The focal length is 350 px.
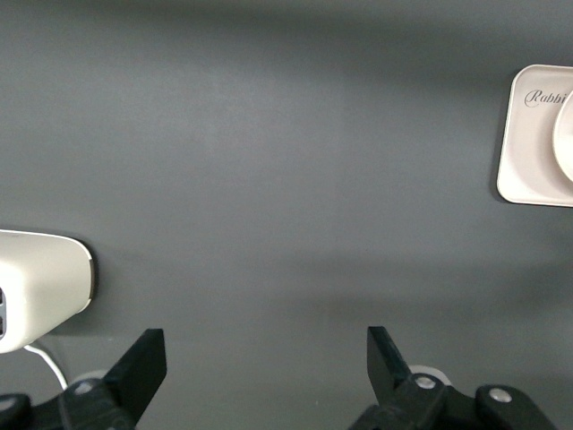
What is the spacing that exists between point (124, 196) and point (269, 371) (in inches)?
15.66

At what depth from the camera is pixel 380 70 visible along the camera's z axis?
21.71 inches

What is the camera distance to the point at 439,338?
0.619 meters

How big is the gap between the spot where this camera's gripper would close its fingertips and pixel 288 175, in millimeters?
433

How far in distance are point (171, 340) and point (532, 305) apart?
64.5 centimetres

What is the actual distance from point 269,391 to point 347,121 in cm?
49.8

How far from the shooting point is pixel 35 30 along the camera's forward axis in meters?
0.539

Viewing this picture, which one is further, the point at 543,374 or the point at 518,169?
the point at 543,374

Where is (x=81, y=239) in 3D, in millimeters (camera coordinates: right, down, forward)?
(-354, 36, 589)

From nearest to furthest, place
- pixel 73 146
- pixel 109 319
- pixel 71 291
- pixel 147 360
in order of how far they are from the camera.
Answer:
pixel 147 360 < pixel 71 291 < pixel 73 146 < pixel 109 319

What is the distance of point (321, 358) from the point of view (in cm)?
62.3

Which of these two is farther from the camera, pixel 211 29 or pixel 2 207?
pixel 2 207

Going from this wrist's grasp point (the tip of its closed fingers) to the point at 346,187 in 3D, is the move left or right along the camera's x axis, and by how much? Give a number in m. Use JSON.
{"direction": "right", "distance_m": 0.105}

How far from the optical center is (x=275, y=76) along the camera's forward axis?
1.811 feet

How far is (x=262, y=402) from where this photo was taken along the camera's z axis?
0.636m

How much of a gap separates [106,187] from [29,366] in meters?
0.363

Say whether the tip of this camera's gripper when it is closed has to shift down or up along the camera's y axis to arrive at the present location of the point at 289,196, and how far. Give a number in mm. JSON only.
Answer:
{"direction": "up", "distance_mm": 99}

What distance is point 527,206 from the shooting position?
1.922 feet

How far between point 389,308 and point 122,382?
0.557 metres

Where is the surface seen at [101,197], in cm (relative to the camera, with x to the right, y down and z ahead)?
(-31.5, -3.6, 57.8)

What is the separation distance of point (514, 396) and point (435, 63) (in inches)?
22.47

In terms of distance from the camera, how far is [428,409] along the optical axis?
0.093m

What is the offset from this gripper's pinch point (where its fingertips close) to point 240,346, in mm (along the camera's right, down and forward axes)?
(-77, 165, 455)

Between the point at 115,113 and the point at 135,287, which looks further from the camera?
the point at 135,287

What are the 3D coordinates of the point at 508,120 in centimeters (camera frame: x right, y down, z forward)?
(35.8, -16.1, 56.3)

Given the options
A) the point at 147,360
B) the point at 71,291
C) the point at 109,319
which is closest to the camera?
the point at 147,360

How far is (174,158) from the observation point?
57.0cm
